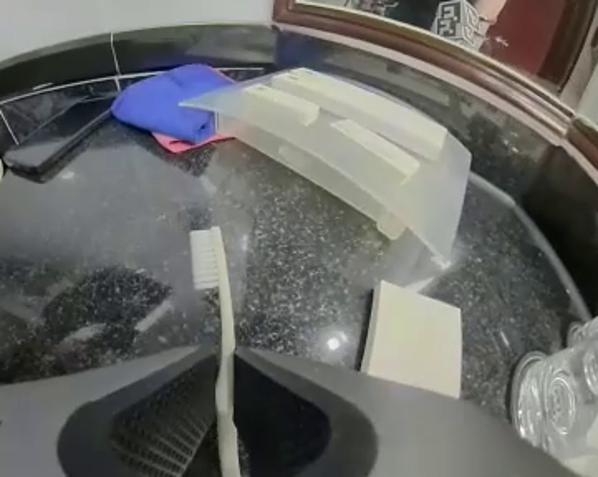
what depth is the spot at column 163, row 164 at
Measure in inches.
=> 8.0 in.
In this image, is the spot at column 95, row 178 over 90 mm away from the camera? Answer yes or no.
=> Yes.
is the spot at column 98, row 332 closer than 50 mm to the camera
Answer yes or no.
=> No.
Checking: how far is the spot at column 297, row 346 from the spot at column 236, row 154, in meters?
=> 0.182 m.
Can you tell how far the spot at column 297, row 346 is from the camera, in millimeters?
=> 140 mm.
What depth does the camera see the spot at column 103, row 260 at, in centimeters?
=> 13.6 cm.
